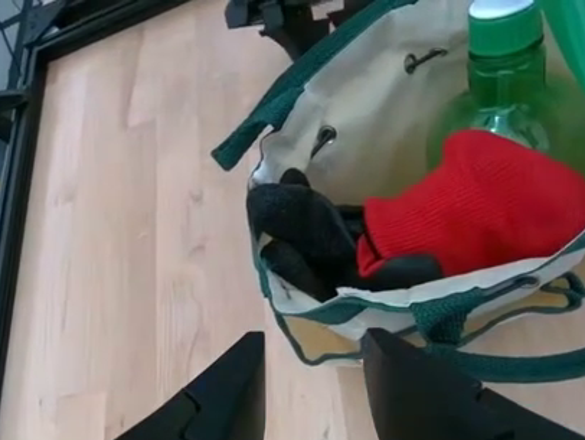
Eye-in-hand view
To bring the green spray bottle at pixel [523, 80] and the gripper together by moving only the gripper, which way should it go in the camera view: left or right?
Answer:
right
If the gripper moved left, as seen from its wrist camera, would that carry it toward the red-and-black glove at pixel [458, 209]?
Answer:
no
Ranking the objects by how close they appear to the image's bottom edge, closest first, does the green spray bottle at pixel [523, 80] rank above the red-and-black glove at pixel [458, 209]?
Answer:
no
